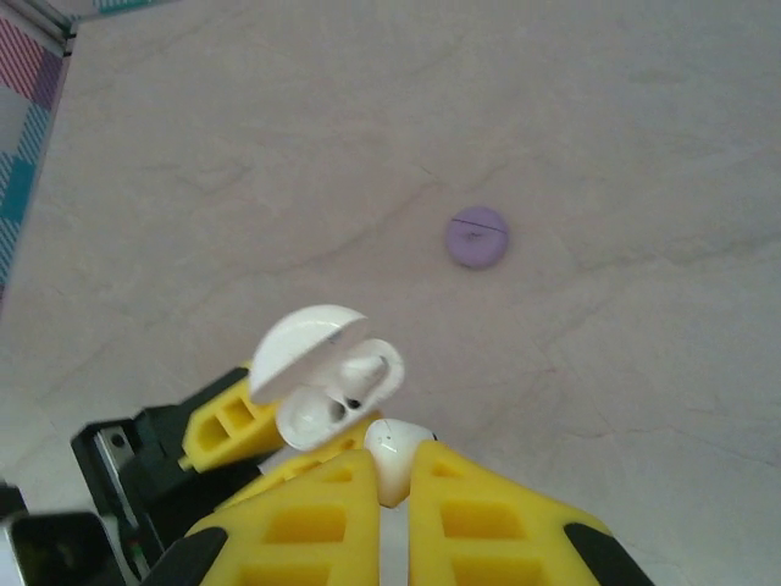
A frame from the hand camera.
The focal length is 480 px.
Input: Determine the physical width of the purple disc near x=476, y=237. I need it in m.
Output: 0.050 m
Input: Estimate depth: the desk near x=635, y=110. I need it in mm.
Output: 380 mm
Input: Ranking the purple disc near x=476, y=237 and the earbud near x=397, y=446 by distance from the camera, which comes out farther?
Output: the purple disc
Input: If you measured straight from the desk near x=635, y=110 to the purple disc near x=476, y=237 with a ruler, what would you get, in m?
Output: 0.164 m
